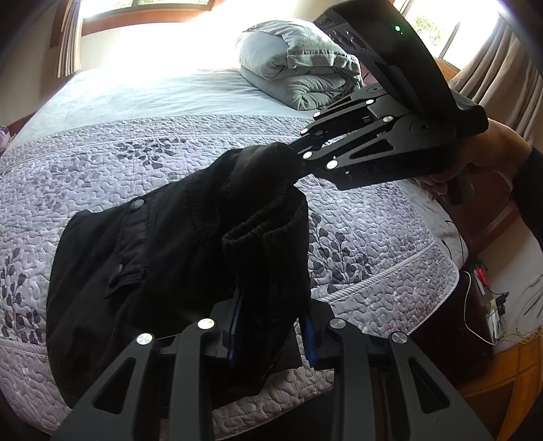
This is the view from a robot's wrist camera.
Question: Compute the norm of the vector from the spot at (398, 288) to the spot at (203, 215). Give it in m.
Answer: About 0.448 meters

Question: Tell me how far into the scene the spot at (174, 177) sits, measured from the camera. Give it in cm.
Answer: About 37.0 centimeters

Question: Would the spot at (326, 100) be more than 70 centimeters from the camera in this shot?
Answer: Yes

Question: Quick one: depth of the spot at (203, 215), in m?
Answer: About 0.117 meters

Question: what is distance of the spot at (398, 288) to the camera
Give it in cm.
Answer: About 39.2 centimeters

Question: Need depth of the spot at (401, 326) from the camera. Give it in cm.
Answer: About 34.0 centimeters

